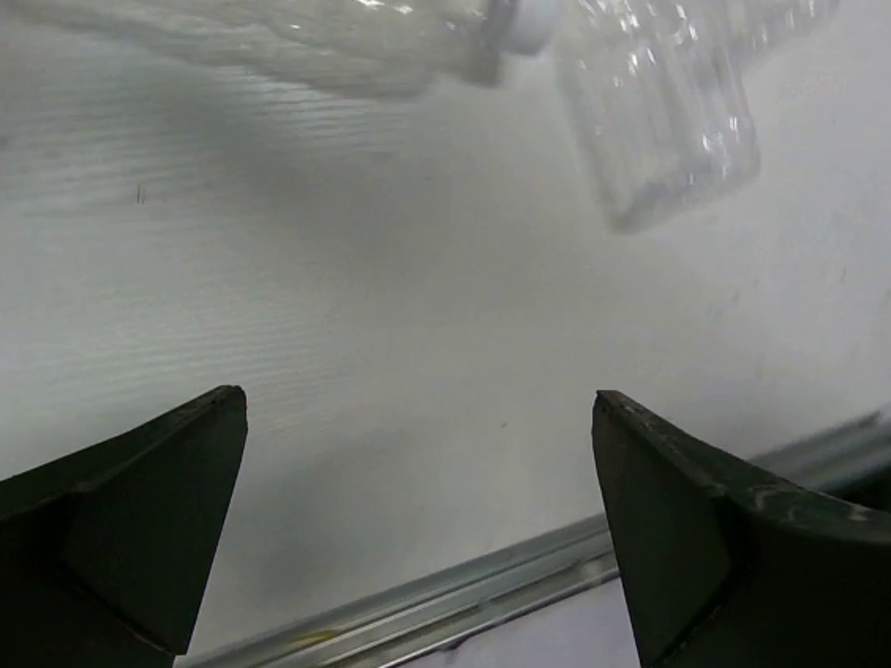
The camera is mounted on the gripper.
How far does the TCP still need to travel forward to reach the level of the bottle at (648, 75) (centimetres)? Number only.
23.8
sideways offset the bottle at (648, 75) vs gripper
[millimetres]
right by 117
